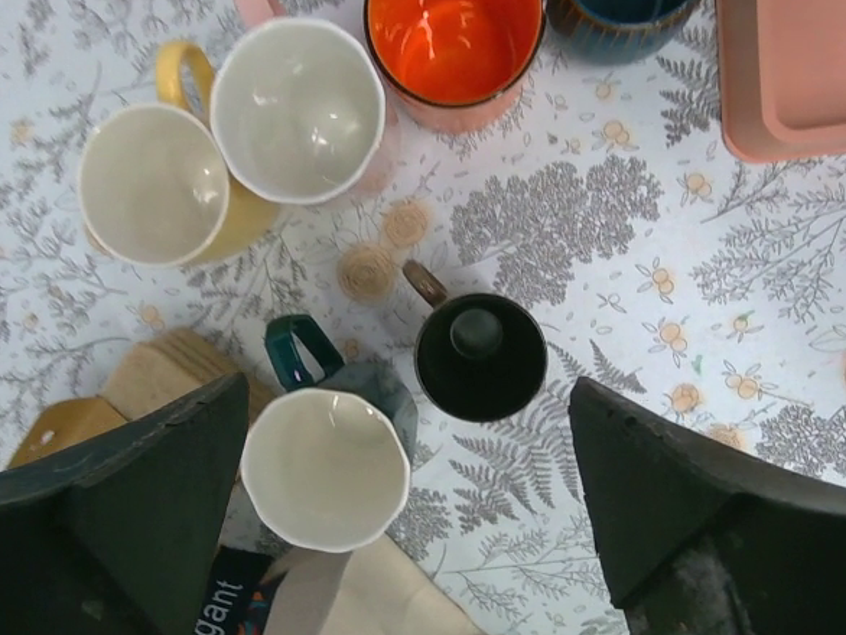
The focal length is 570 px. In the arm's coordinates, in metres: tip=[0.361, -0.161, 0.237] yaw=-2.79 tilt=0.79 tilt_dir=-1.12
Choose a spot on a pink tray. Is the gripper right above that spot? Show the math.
Pink tray: at (793, 18)
Spot straight below the gripper: (435, 327)
Gap right in the picture ≈ 0.196 m
Gap up in the picture ≈ 0.174 m
Picture right, in the arm's axes = (cos(yaw), sin(yaw)) = (cos(-2.79), sin(-2.79)) = (-0.939, -0.344)
Picture up, in the arm's axes = (-sin(yaw), cos(yaw)) = (0.344, -0.939)
Move = gap right × picture right + gap up × picture up = 0.196 × (-0.939, -0.344) + 0.174 × (0.344, -0.939) = (-0.124, -0.231) m
Target = tip + move = (0.361, -0.161) + (-0.124, -0.231) = (0.237, -0.392) m
Distance to move = √((-0.124)² + (-0.231)²) = 0.262 m
Lined up (within 0.02 m)? 0.262 ≥ 0.02, so no
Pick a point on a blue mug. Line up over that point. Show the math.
Blue mug: at (609, 25)
Spot straight below the gripper: (435, 327)
Gap right in the picture ≈ 0.084 m
Gap up in the picture ≈ 0.153 m
Picture right, in the arm's axes = (cos(yaw), sin(yaw)) = (cos(-2.79), sin(-2.79)) = (-0.939, -0.344)
Picture up, in the arm's axes = (-sin(yaw), cos(yaw)) = (0.344, -0.939)
Move = gap right × picture right + gap up × picture up = 0.084 × (-0.939, -0.344) + 0.153 × (0.344, -0.939) = (-0.026, -0.173) m
Target = tip + move = (0.361, -0.161) + (-0.026, -0.173) = (0.335, -0.334) m
Distance to move = √((-0.026)² + (-0.173)²) = 0.175 m
Lined up before the move (within 0.02 m)? 0.175 ≥ 0.02, so no
